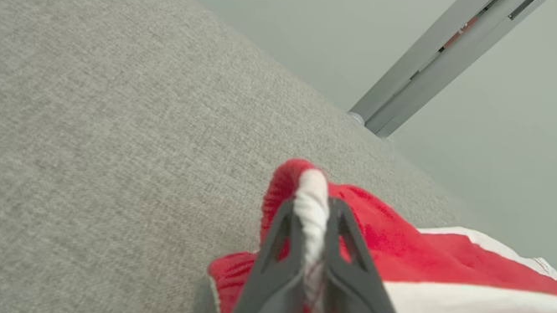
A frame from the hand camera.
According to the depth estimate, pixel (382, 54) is 21 inches from the camera.
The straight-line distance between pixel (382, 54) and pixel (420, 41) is 2 inches.
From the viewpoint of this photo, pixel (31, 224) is 4 inches away.
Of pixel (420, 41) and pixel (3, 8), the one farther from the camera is pixel (420, 41).
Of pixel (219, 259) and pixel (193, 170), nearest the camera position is pixel (219, 259).
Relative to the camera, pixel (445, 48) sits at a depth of 21 inches.
